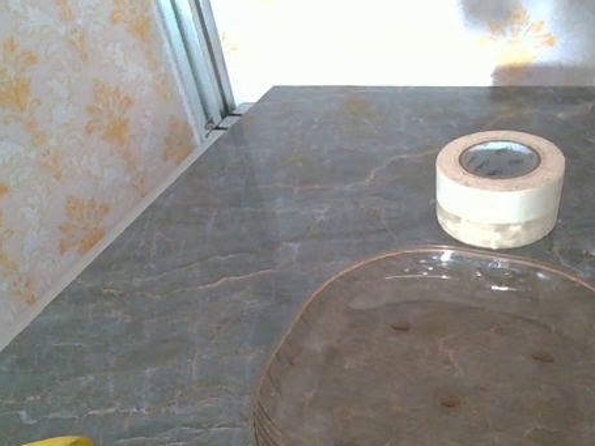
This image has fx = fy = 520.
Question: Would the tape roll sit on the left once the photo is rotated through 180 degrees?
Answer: Yes.

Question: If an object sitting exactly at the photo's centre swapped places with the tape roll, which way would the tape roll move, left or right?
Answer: Left.

